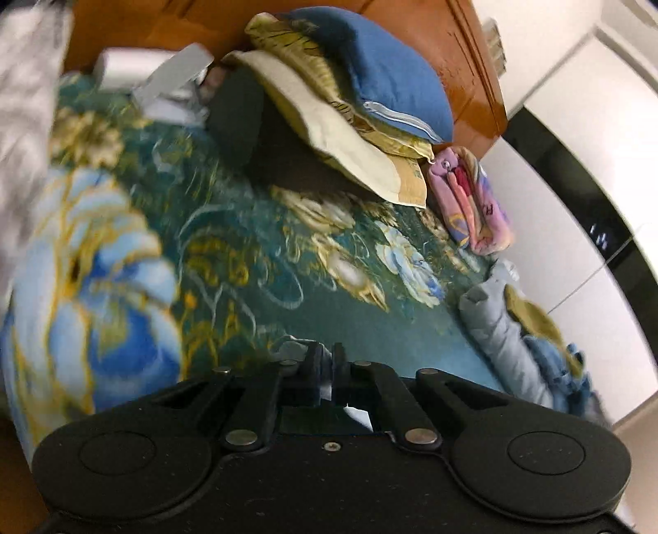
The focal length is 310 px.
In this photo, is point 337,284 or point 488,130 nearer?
point 337,284

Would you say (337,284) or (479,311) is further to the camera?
(479,311)

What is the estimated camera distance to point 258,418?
66 mm

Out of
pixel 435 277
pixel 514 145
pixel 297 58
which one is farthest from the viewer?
pixel 514 145

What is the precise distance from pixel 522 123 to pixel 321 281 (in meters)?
1.941

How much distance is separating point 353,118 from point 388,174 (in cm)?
13.0

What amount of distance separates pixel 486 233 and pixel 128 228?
1081 mm

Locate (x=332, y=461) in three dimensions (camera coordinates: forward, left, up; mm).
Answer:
(53, 0, -38)

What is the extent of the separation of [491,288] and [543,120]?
1635 mm

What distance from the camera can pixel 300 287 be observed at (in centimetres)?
30.7

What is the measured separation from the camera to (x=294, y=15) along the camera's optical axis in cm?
31.8

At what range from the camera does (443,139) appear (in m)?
0.562

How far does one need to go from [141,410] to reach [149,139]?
0.996 feet

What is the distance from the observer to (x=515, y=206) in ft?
5.254

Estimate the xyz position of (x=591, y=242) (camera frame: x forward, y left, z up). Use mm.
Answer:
(1349, -1547, 183)

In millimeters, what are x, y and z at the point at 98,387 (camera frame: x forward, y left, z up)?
(117, 123, -59)

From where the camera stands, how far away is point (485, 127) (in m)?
1.163

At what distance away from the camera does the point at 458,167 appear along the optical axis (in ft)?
3.370

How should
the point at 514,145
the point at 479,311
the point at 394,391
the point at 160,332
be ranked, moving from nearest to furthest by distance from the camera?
the point at 394,391 < the point at 160,332 < the point at 479,311 < the point at 514,145

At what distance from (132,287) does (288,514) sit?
0.181 meters

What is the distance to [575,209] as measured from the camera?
54.78 inches

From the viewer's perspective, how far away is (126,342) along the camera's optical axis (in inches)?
5.68

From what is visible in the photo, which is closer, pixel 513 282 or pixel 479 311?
pixel 479 311
